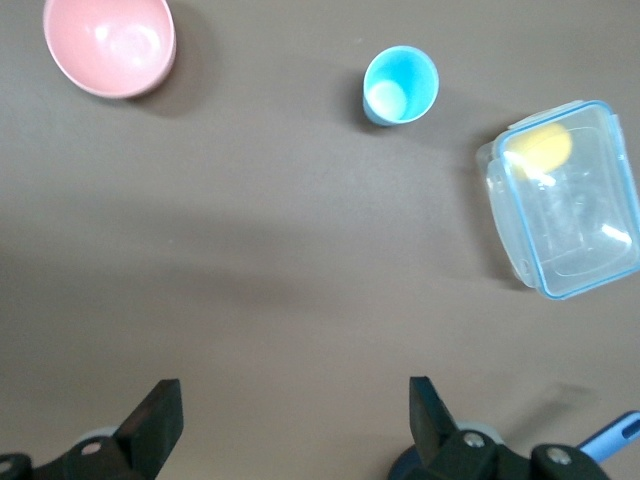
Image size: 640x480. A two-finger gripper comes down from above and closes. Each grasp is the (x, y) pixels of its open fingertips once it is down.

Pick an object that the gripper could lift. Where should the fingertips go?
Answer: [[369, 126], [383, 107]]

